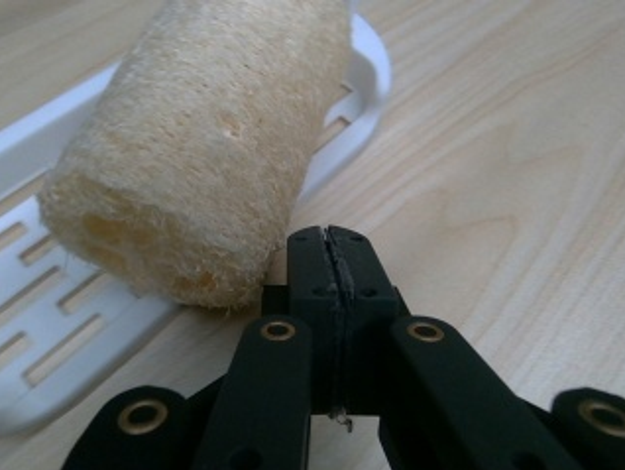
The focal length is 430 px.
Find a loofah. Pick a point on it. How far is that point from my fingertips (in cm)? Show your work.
Where the fingertips would meet: at (323, 264), depth ≈ 11.4 cm
Loofah: at (199, 148), depth ≈ 8.8 cm
Forward = object depth - fingertip depth = 8.8 - 11.4 = -2.6 cm
Right of the fingertips ≈ -2.8 cm
Down from the fingertips ≈ -2.6 cm
Distance = √(forward² + right² + down²) = √((-2.6)² + (-2.8)² + (-2.6)²) = 4.6 cm
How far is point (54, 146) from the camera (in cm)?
12.2
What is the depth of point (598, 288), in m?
0.13
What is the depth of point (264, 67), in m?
0.10
